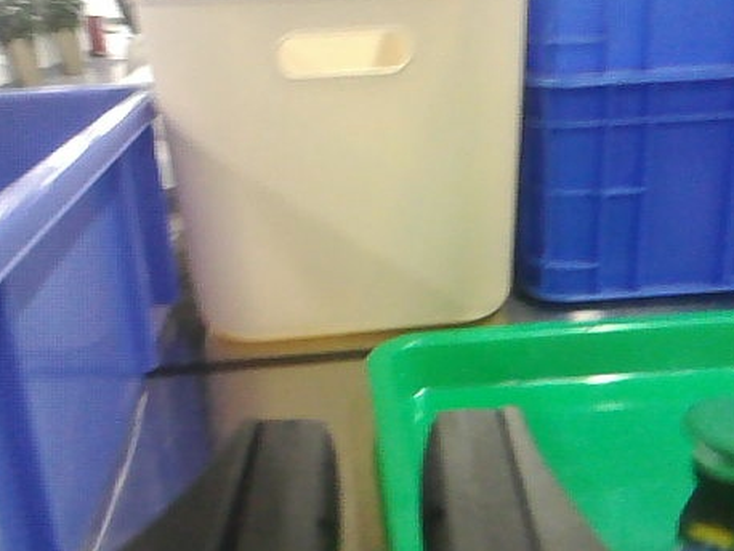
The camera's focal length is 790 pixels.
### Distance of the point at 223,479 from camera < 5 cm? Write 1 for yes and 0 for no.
0

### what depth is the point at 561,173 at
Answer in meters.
Roughly 0.534 m from the viewpoint.

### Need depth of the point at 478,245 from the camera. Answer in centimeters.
52.4 cm from the camera.

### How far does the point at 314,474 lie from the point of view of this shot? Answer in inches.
Roughly 3.7 in from the viewpoint.

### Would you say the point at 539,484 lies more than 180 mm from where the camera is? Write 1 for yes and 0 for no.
0

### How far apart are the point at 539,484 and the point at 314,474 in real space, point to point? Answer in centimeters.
The distance is about 2.6 cm.

